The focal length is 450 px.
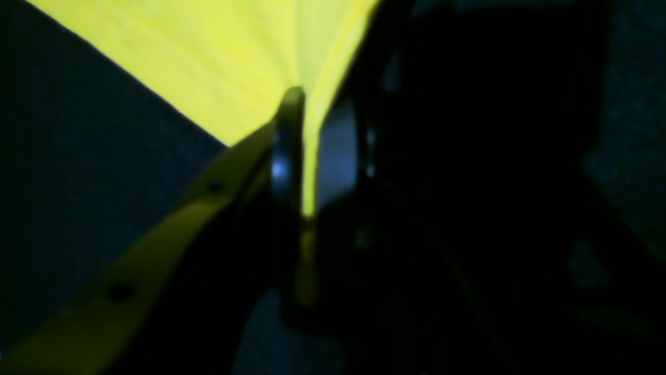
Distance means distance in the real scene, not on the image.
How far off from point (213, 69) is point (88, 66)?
0.075 metres

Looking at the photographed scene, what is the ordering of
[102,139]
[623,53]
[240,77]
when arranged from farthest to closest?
[102,139]
[240,77]
[623,53]

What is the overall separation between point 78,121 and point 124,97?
0.046m

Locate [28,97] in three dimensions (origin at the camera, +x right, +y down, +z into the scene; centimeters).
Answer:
(-15.4, -4.5, 21.9)

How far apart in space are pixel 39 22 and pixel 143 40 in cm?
7.6

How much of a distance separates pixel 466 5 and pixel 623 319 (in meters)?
0.076

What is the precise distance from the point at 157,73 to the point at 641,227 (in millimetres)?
146

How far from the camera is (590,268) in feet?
0.323

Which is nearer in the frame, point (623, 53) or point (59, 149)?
point (623, 53)

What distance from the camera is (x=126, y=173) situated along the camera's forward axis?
191 millimetres

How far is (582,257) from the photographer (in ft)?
0.323

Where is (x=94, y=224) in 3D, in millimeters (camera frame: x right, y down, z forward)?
(-119, 18, 224)

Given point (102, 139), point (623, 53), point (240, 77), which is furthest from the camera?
point (102, 139)

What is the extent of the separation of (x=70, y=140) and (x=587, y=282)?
0.216 m

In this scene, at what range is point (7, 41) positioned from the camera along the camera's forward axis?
21.4cm

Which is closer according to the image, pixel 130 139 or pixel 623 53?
pixel 623 53

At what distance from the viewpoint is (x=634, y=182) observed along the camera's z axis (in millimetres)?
94

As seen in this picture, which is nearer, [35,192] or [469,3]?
[469,3]

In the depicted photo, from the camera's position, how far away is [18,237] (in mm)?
284

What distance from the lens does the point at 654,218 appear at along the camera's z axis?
0.310ft

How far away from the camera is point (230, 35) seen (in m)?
0.129

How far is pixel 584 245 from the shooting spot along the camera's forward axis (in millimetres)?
98

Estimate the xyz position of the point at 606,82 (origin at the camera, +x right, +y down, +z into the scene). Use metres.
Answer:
(0.055, -0.022, 0.090)
